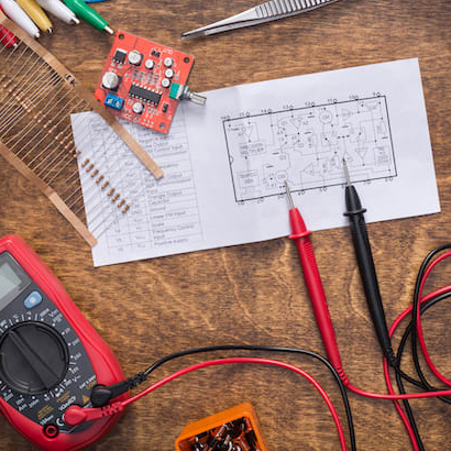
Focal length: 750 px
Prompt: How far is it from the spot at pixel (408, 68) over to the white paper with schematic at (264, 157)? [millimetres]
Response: 103 millimetres

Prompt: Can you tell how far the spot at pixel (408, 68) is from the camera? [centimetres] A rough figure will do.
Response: 46 centimetres

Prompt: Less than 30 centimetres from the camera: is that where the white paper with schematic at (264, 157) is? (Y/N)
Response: N

